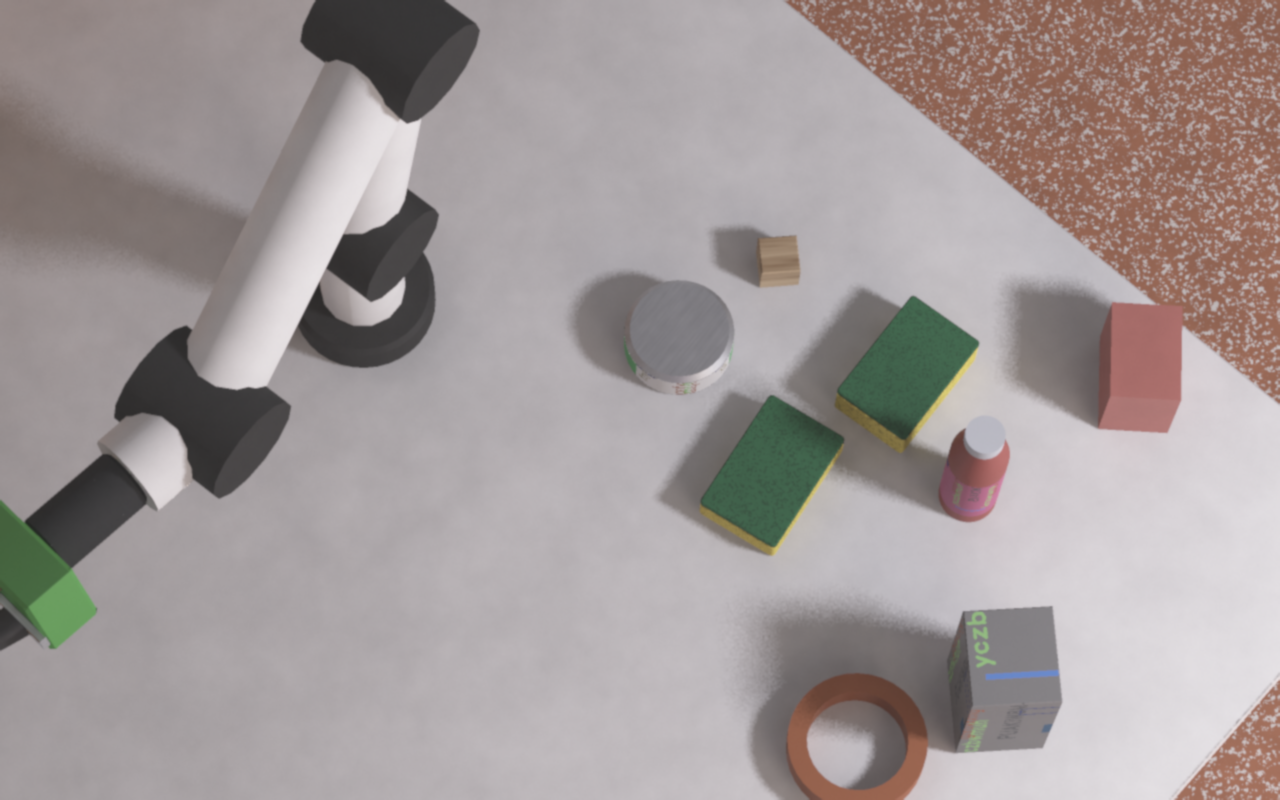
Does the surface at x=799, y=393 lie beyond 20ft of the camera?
Nope.
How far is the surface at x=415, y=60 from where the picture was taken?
9.4ft.
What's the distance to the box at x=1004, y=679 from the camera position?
10.0ft.
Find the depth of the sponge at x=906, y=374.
10.6ft.
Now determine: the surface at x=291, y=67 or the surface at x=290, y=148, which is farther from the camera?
The surface at x=291, y=67.
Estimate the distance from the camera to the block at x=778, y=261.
10.7ft.
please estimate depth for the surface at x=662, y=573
10.5ft.
